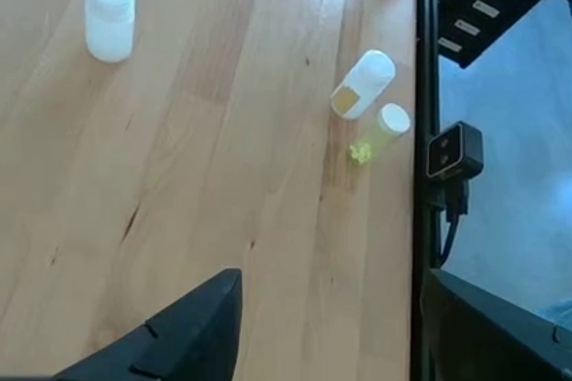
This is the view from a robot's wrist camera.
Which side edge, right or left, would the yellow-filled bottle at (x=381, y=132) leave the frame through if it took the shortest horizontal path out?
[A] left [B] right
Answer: B
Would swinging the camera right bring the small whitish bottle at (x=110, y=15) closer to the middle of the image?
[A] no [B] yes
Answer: A
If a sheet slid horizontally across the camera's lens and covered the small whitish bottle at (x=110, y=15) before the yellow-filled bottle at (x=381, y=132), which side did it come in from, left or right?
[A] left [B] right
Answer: A
